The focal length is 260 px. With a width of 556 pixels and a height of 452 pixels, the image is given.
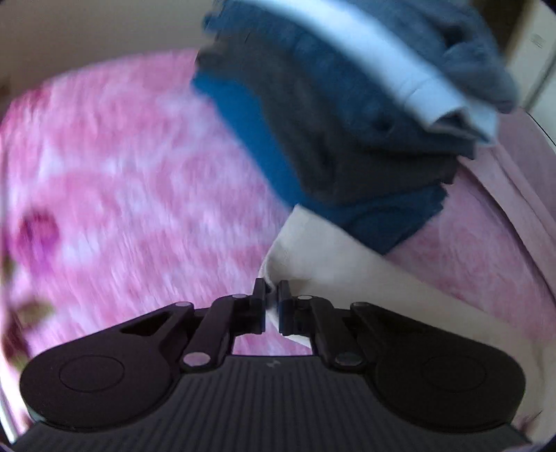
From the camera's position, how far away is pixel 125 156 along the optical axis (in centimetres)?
19.9

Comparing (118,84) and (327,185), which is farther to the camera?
(118,84)

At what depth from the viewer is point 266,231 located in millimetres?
199

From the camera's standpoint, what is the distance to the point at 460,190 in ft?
1.22

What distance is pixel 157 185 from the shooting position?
19.3 cm

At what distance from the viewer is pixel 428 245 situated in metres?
0.27

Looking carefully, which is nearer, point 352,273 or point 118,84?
point 352,273

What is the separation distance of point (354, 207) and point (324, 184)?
1.12 inches

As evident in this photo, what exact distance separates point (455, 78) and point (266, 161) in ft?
0.51

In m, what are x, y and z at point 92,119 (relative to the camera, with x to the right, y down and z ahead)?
(-0.198, -0.118, 0.212)

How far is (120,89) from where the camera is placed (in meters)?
0.25

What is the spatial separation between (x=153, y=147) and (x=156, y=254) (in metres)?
0.11

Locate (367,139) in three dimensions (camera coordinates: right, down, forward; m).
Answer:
(0.051, -0.048, 0.128)

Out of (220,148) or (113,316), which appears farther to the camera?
(220,148)

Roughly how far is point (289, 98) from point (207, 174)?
0.10 meters

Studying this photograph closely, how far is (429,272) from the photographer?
0.24 m

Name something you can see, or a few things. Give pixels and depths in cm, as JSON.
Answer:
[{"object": "cream cloth", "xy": [330, 257], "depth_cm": 16.6}]

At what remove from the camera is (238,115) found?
0.22m
